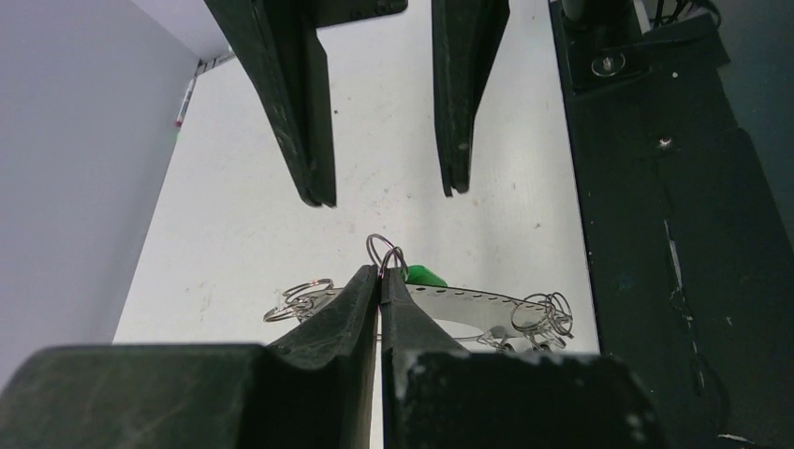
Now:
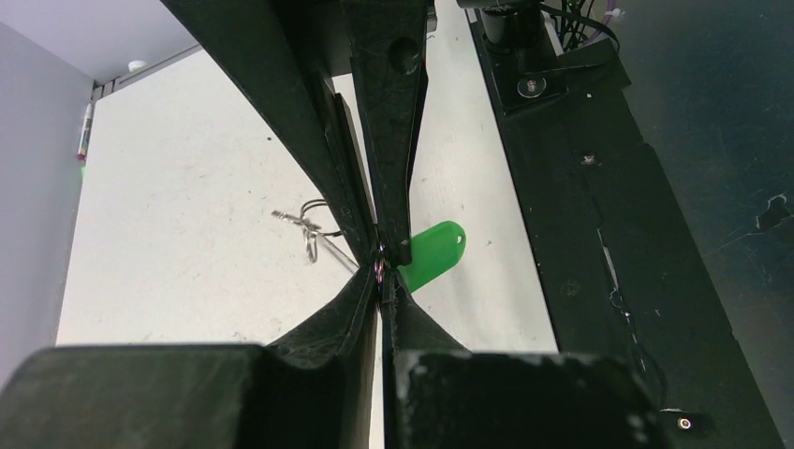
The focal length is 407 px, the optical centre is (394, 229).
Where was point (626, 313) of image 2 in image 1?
[689, 317]
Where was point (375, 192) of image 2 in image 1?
moved
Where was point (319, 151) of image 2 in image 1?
moved
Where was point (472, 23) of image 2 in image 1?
[552, 3]
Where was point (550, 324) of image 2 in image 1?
[594, 322]
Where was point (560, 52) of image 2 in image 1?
[647, 29]
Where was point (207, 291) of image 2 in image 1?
[259, 248]
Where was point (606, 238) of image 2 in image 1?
[674, 231]
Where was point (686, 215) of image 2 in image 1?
[784, 212]
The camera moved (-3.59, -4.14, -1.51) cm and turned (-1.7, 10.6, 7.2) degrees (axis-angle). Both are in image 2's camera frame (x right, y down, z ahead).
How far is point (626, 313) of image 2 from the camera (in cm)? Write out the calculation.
Match in image 1: (689, 317)
Lens distortion: small
Corrected for the turn = (689, 317) rotated by (1.7, -10.6, -7.2) degrees = (593, 267)
Parallax in y = 267 - 313 = -46 px
Pixels from centre = 267 - 229 = 38 px
Depth = (focal length · move down - pixels from centre · move ahead) / parallax = (407 · (-4.14) - 38 · (-1.51)) / (-46) = (-1684.98 - (-57.38)) / (-46) = -1627.6 / (-46) = 35.4 cm
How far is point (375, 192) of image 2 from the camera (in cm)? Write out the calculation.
Match in image 1: it moved, so can't triangulate
Depth by eye ≈ 13.0 cm
